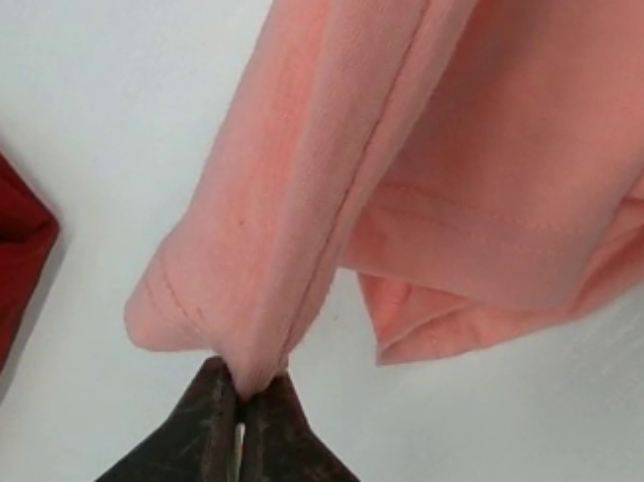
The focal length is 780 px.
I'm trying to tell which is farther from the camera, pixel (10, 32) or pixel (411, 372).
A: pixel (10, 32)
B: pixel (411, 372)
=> A: pixel (10, 32)
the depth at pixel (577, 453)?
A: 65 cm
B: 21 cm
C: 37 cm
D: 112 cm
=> B: 21 cm
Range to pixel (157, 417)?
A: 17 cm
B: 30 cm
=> B: 30 cm
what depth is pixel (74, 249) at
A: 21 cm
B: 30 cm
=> B: 30 cm
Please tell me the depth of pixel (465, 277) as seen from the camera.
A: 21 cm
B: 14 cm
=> A: 21 cm
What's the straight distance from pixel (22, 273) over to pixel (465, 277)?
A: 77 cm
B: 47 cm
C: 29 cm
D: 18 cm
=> D: 18 cm
